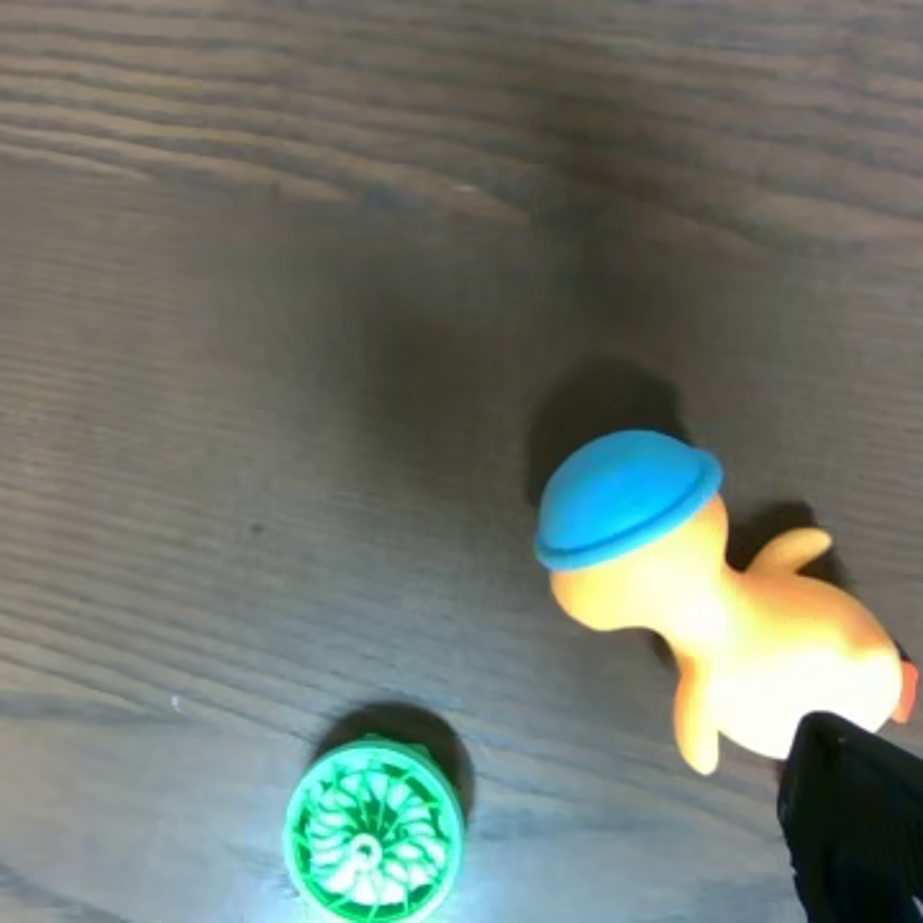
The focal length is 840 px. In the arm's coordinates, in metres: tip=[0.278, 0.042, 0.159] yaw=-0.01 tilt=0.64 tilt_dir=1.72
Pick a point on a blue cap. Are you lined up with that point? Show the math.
Blue cap: at (637, 483)
Spot straight below the gripper: (432, 663)
Error right in the image: about 0.055 m
Error up in the image: about 0.049 m
Image right, in the arm's axes = (cos(yaw), sin(yaw)) = (cos(-0.01), sin(-0.01)) = (1.000, -0.010)
Image up, in the arm's axes = (-sin(yaw), cos(yaw)) = (0.010, 1.000)
Move = error right * image right + error up * image up = 0.055 * (1.000, -0.010) + 0.049 * (0.010, 1.000) = (0.055, 0.048) m
Target = tip + move = (0.278, 0.042) + (0.055, 0.048) = (0.333, 0.090) m
Distance to move = sqrt(0.055^2 + 0.048^2) = 0.073 m
Lined up (within 0.02 m)? 0.073 >= 0.02, so no
